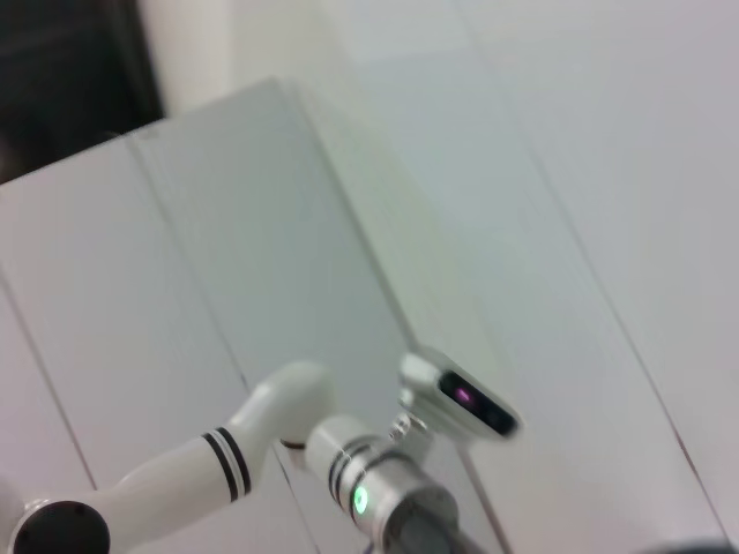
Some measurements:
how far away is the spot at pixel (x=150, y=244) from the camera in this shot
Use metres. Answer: 1.56
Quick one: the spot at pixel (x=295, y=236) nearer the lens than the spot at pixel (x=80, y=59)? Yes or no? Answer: yes
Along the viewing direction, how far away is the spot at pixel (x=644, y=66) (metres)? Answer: 0.56
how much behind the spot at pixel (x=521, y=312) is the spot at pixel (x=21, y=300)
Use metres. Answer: 0.62
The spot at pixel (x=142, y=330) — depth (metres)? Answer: 1.56
